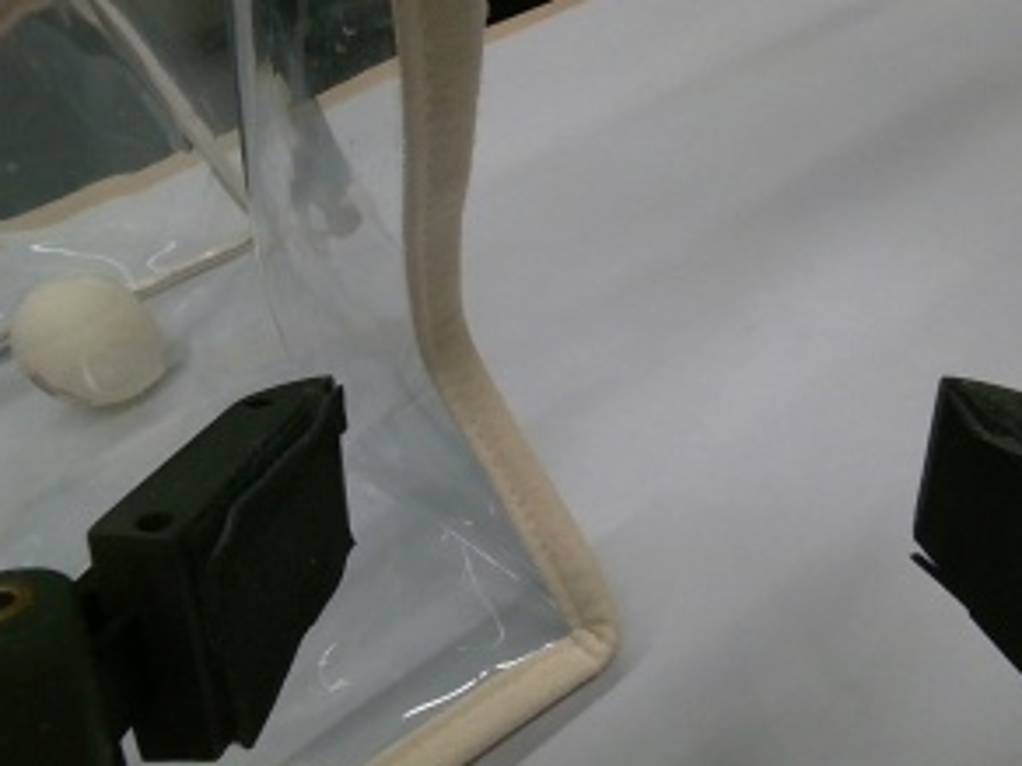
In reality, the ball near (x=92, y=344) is 4.4 centimeters wide.
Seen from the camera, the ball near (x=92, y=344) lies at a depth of 23.9 centimeters.
